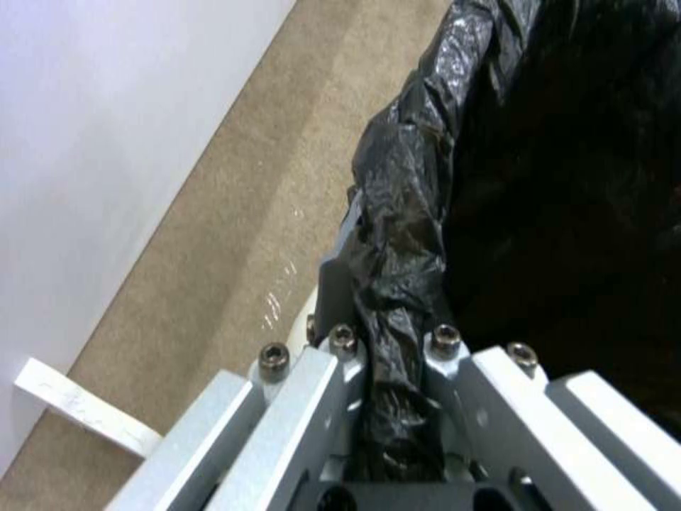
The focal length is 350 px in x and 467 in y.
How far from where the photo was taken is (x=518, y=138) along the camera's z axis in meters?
0.182

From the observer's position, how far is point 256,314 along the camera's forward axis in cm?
55.7

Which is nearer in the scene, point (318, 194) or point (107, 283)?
point (107, 283)

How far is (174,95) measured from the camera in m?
0.468

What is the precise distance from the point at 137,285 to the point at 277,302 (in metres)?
0.209

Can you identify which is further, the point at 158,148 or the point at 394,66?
the point at 394,66

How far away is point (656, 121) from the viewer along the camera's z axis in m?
0.163

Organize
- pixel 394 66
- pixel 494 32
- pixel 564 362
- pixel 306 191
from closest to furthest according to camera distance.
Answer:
pixel 494 32, pixel 564 362, pixel 306 191, pixel 394 66

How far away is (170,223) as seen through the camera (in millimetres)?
564

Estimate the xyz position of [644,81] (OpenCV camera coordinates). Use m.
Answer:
(0.138, -0.058, 0.156)

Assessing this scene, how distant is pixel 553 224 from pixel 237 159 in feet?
1.834

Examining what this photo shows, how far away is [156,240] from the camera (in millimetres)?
548

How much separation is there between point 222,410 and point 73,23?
330mm

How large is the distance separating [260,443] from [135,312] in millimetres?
520

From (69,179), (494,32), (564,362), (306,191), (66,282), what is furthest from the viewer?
(306,191)

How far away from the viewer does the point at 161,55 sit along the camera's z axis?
413mm

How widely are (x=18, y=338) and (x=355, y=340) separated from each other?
15.78 inches

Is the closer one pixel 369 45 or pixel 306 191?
pixel 306 191

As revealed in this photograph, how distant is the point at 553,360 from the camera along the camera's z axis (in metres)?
0.229

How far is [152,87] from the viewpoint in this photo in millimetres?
415

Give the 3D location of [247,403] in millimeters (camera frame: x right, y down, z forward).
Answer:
(-22, 26, 81)

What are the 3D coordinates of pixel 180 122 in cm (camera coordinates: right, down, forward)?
(-23.8, -14.7, 51.3)

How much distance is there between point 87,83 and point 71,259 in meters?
0.149
